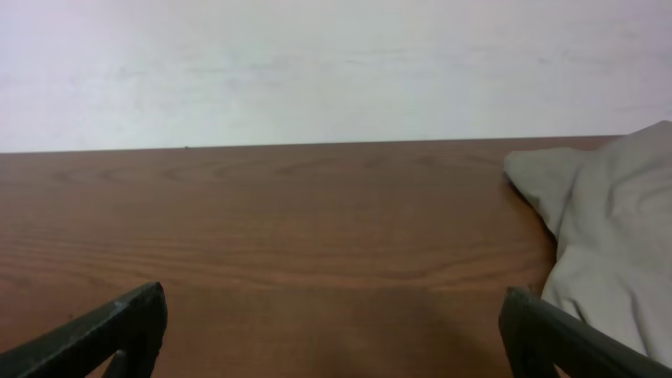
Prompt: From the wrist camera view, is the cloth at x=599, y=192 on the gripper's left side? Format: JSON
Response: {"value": false}

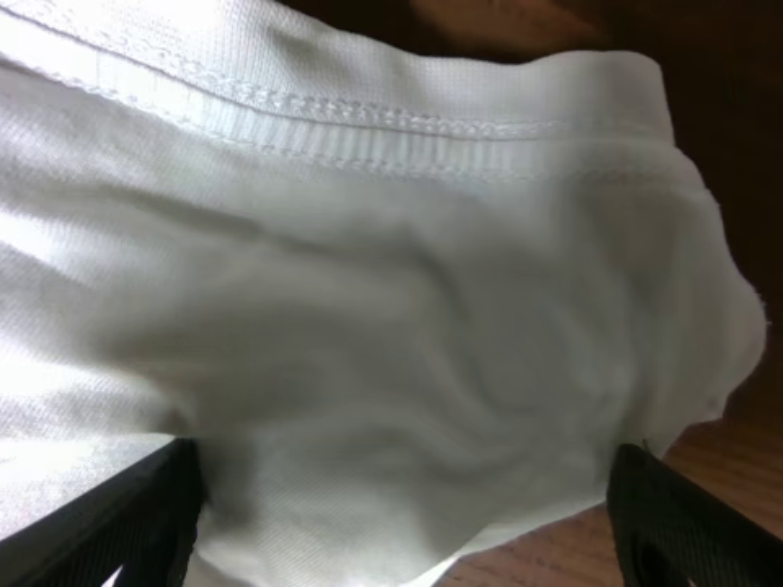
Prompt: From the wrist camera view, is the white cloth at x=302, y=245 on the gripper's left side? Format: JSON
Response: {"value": true}

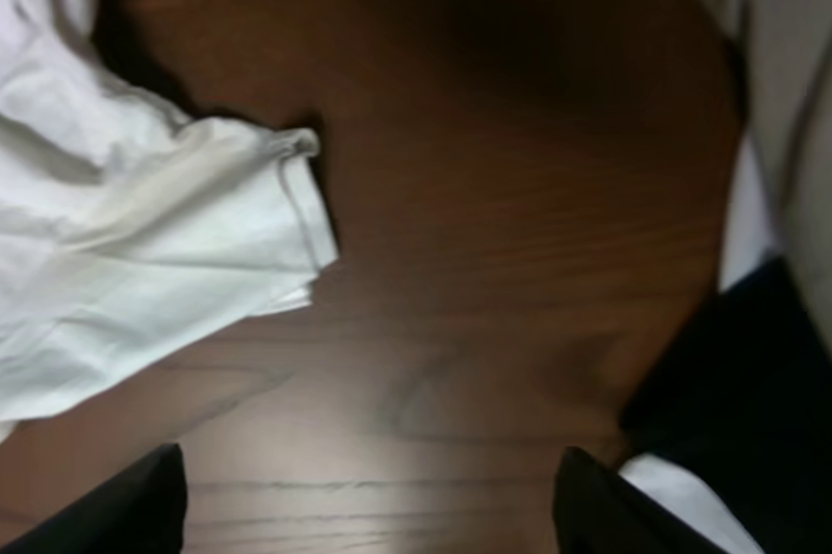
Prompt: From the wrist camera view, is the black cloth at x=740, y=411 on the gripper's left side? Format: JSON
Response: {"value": false}

